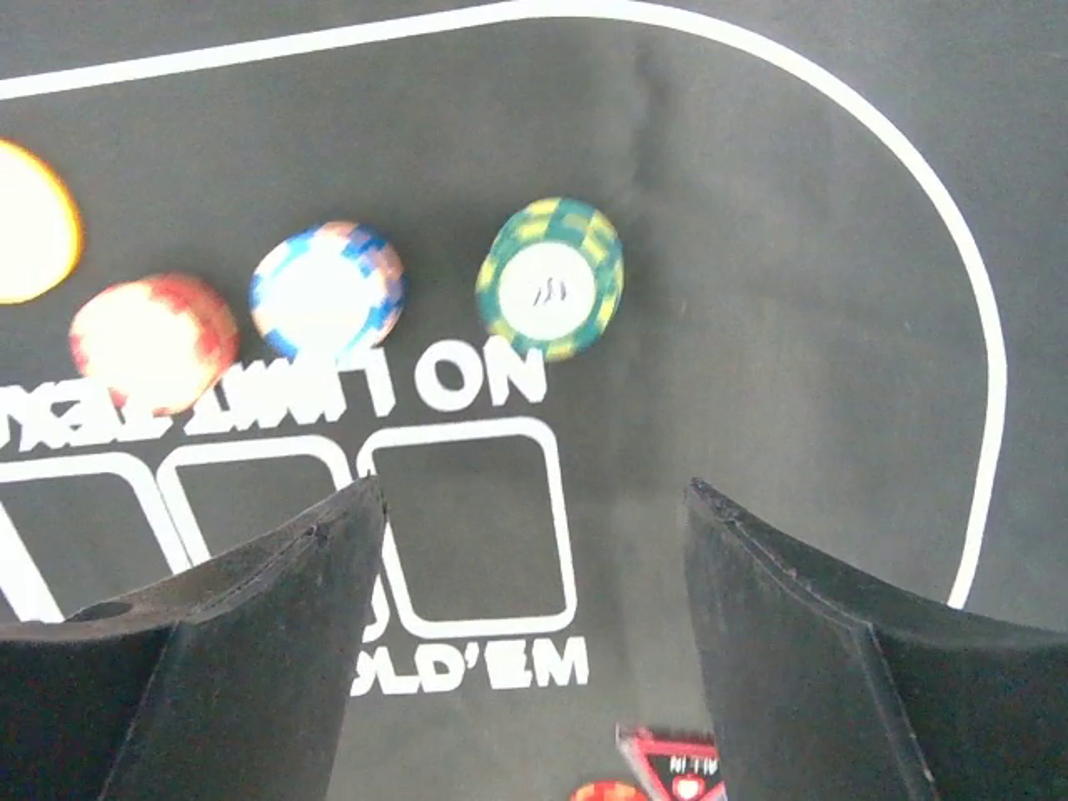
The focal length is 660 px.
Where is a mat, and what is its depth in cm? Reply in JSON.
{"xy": [801, 334], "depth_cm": 21.2}
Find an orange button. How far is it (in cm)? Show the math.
Pixel: (25, 217)
Edge pixels: (41, 161), (41, 294)
Span in the image = 294 - 161 = 133 px
True span: about 4.3 cm
Depth = focal length * true span / span in the image = 660 * 4.3 / 133 = 21.3 cm
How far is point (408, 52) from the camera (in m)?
0.183
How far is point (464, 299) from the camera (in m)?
0.213
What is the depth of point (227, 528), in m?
0.258
